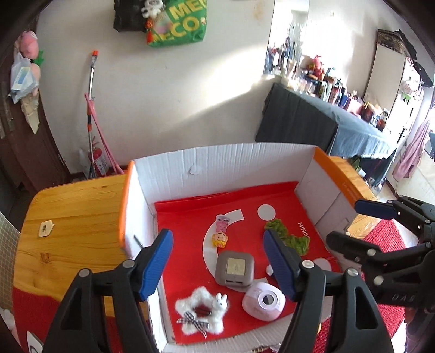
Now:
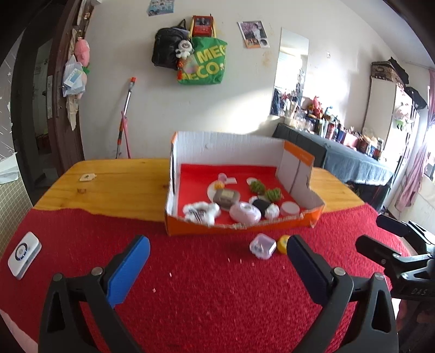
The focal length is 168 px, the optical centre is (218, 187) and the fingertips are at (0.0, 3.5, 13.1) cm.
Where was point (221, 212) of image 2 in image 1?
[230, 301]
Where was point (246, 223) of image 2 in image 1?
[268, 326]
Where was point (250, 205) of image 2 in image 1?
[271, 291]
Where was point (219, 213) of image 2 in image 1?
[227, 307]
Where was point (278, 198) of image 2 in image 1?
[306, 251]
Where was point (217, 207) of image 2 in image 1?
[224, 302]
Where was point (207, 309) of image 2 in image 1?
out of view
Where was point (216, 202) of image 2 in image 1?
[221, 287]
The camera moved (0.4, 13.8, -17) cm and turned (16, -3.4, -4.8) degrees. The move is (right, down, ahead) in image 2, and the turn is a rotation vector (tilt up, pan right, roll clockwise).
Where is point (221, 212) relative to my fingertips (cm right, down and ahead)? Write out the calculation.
Match in image 1: (230, 301)
Lens distortion: too large to triangulate
Estimated depth ~ 30.5 cm
Right of the camera ~ 0.7 cm
Down from the camera ~ 4.5 cm
From the fingertips = (right, down, depth) - fingertips = (0.7, 4.5, 30.5) - (0.0, 3.5, 13.1) = (0.7, 1.0, 17.4) cm
Between the fingers? no
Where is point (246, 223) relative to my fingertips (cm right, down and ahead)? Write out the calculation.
Match in image 1: (268, 326)
Lens distortion: too large to triangulate
Estimated depth ~ 26.4 cm
Right of the camera ~ 4.6 cm
Down from the camera ~ 5.8 cm
From the fingertips = (right, down, depth) - fingertips = (4.6, 5.8, 26.4) - (0.0, 3.5, 13.1) = (4.6, 2.3, 13.3) cm
Between the fingers? no
